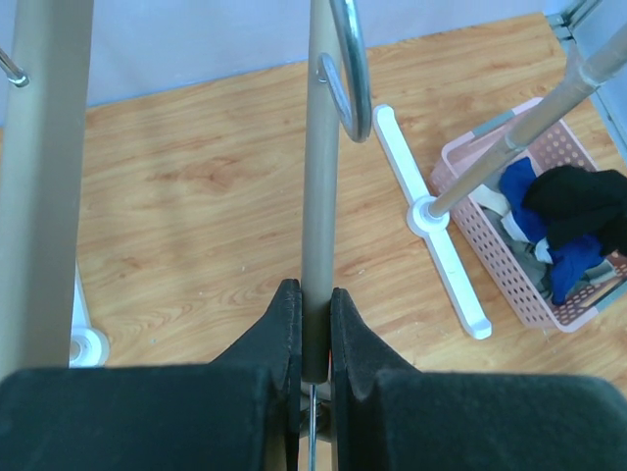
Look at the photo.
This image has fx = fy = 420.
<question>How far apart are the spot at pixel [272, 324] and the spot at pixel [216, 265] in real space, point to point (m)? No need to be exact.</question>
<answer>Approx. 0.49 m.</answer>
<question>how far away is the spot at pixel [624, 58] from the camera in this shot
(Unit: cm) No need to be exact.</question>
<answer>Approx. 27 cm.</answer>
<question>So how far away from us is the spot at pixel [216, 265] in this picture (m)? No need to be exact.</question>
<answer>Approx. 0.58 m.</answer>
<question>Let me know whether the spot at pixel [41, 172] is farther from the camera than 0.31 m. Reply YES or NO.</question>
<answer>NO.</answer>
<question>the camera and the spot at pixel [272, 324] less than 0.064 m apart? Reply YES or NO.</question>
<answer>NO.</answer>
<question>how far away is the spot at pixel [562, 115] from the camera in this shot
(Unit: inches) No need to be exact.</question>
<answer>Approx. 13 in.</answer>
